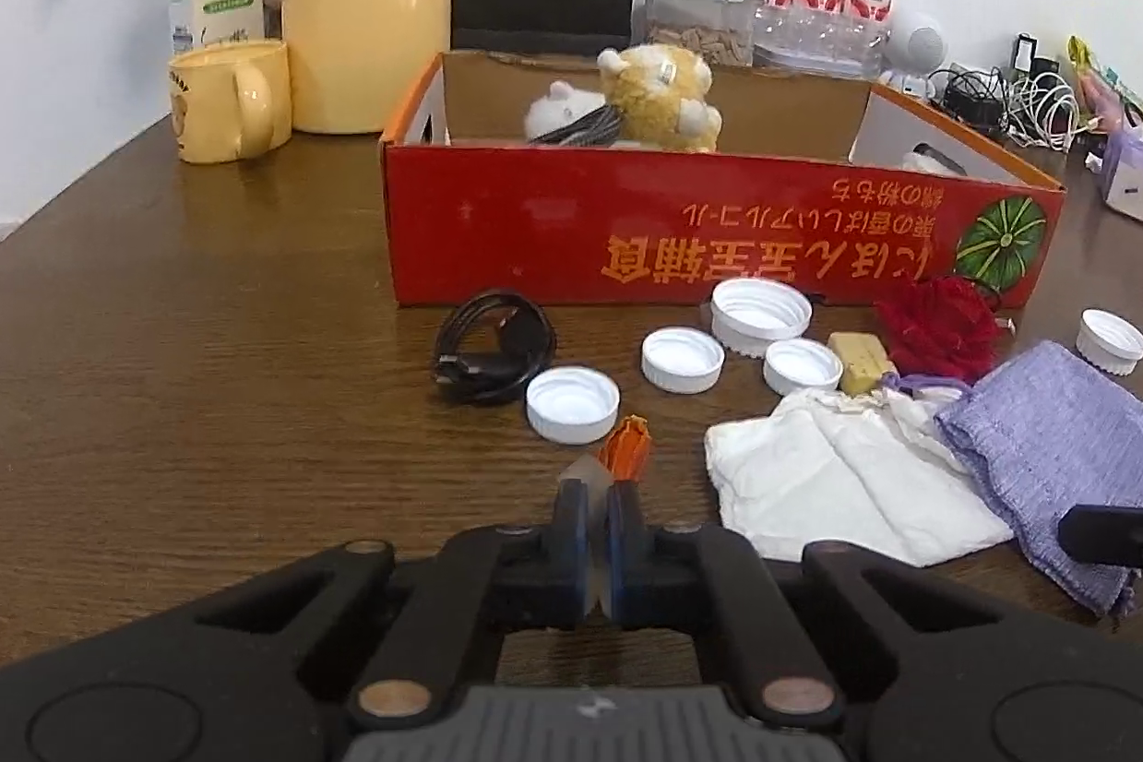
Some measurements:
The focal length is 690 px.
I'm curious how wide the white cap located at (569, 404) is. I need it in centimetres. 3.0 centimetres
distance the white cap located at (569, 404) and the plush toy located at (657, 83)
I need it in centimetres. 18.8 centimetres
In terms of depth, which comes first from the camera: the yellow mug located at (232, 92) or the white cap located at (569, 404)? The white cap
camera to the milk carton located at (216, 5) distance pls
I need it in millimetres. 484 millimetres
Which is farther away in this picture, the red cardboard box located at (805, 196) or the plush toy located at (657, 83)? The plush toy
